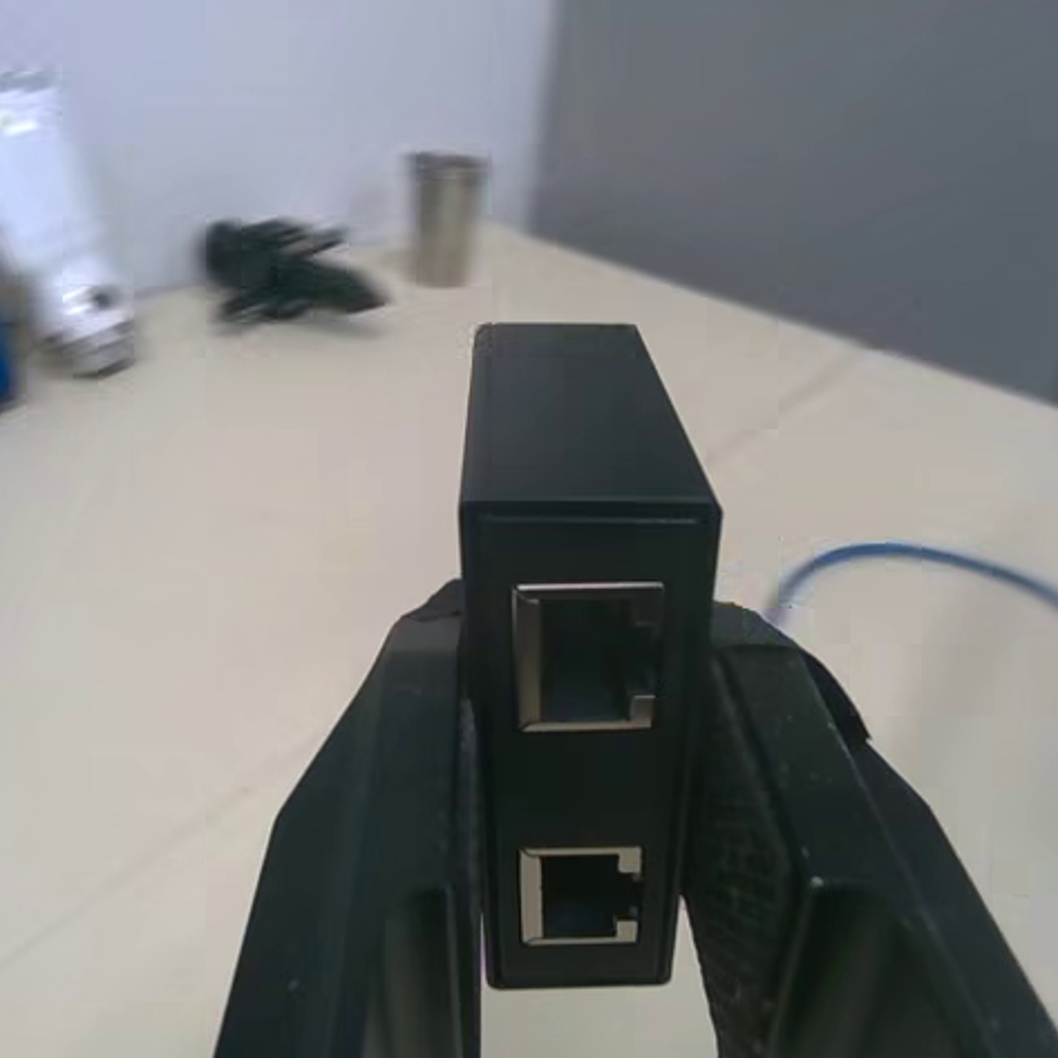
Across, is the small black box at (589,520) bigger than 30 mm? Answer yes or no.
No
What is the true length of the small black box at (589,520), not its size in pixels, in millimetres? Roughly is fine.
73
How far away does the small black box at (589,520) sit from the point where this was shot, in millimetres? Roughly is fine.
69
